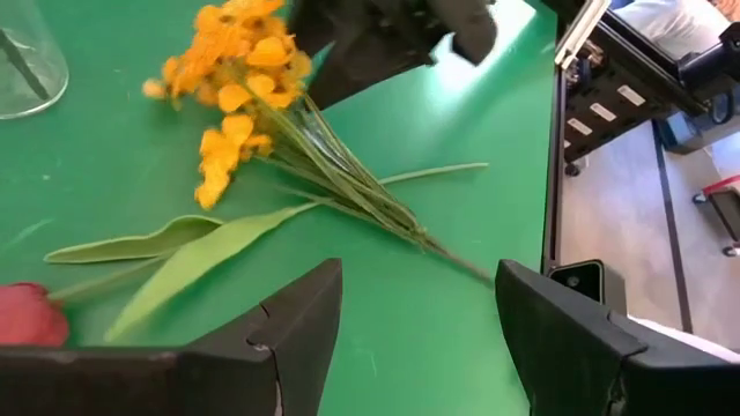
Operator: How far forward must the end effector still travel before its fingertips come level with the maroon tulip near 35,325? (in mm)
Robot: 24 millimetres
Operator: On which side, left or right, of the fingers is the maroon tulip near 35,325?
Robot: left
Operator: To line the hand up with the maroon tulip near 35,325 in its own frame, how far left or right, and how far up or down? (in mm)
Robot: left 143 millimetres, then down 36 millimetres
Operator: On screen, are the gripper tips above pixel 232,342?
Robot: yes
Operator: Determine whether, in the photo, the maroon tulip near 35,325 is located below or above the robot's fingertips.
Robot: below
